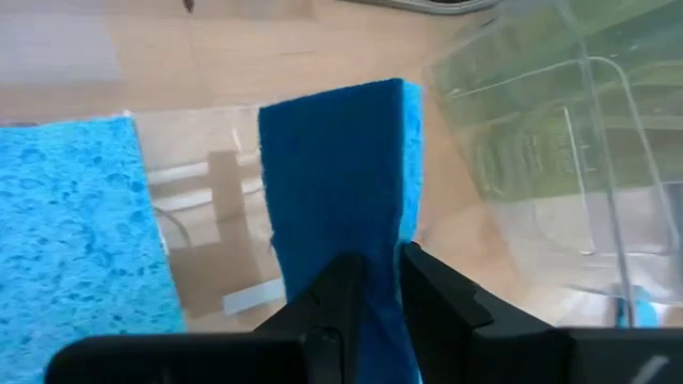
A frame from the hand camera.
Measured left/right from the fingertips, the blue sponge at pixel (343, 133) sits 0.01 m to the left.
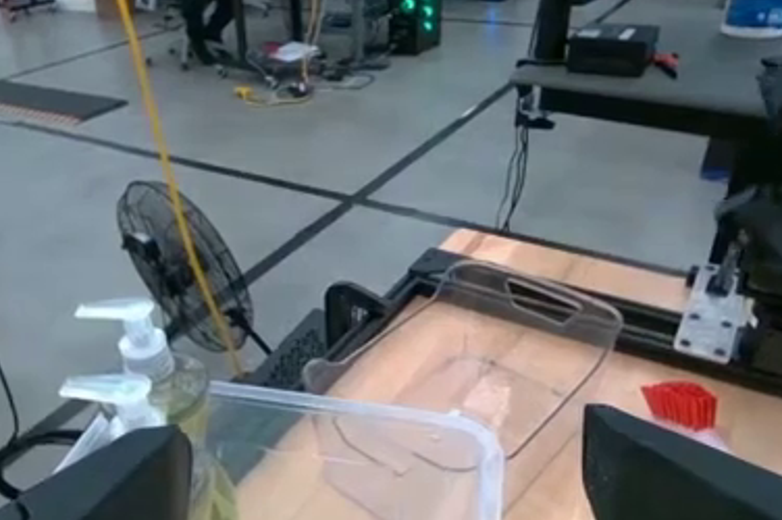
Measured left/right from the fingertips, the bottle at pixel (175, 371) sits 0.09 m to the left.
